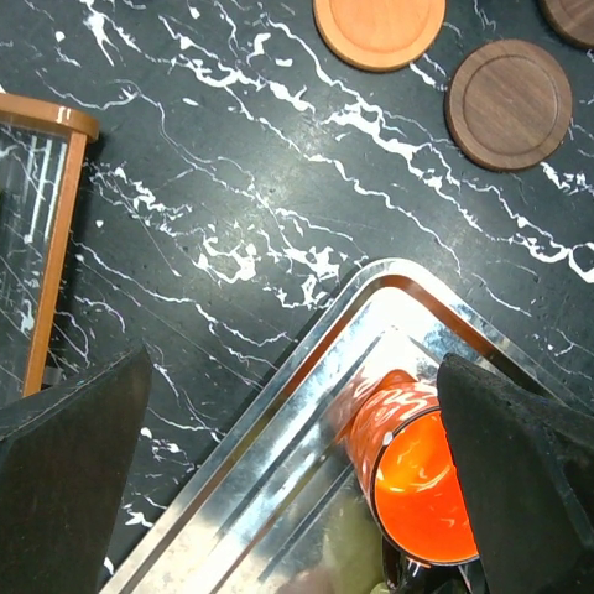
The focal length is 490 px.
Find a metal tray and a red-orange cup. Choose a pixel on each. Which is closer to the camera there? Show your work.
Metal tray: at (271, 512), depth ≈ 34.3 cm
Red-orange cup: at (427, 525), depth ≈ 27.8 cm
Compare the depths: 27.8 < 34.3
Closer to the camera: red-orange cup
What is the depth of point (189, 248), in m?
0.331
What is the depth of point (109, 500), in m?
0.119
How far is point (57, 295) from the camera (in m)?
0.302
